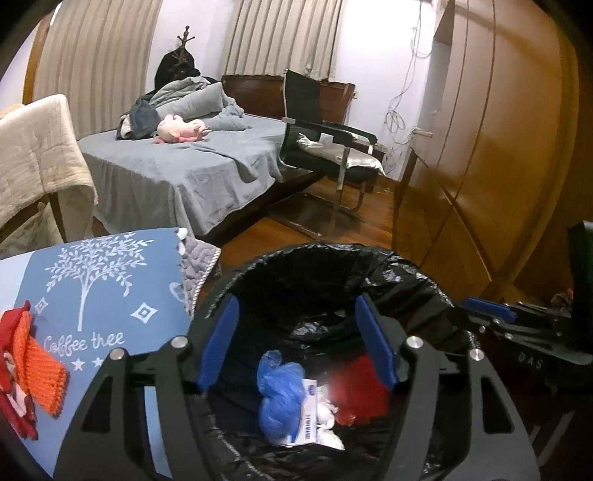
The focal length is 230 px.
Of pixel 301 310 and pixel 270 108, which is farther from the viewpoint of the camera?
pixel 270 108

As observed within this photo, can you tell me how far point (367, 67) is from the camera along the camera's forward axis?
71.82 inches

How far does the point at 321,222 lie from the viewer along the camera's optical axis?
1.47 meters

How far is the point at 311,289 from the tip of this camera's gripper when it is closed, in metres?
0.22

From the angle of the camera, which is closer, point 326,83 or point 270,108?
point 326,83

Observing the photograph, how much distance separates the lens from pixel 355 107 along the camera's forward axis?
6.893 ft

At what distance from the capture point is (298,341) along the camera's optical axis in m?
0.34

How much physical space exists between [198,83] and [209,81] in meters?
0.12

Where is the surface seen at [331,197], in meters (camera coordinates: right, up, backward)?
(0.276, 0.378, -1.862)

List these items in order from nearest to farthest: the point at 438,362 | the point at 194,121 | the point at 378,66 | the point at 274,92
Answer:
the point at 438,362 → the point at 194,121 → the point at 378,66 → the point at 274,92

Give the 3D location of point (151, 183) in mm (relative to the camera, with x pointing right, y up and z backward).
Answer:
(-530, 217, -682)

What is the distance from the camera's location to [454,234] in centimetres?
48.5

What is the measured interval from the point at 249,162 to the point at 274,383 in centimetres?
99.5

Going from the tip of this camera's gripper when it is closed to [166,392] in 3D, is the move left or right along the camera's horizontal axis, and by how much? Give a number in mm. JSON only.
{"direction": "left", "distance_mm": 39}

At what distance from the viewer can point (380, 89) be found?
1901mm

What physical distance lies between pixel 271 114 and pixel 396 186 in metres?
1.67

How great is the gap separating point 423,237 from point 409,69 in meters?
2.15

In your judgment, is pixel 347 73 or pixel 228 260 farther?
pixel 347 73

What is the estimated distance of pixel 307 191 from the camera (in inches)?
73.39

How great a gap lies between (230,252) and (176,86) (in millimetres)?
1316

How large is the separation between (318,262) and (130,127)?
5.287 feet

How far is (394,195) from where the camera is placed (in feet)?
7.40

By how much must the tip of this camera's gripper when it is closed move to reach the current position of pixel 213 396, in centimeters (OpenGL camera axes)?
(-7.0, -9.2, -1.8)

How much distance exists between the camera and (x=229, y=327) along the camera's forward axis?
0.10m

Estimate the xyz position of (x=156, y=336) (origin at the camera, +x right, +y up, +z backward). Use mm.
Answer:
(-146, -97, -189)

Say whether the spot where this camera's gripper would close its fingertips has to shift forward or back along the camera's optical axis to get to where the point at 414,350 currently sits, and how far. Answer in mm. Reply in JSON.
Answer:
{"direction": "back", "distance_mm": 61}

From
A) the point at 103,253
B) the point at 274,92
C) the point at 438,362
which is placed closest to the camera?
the point at 438,362
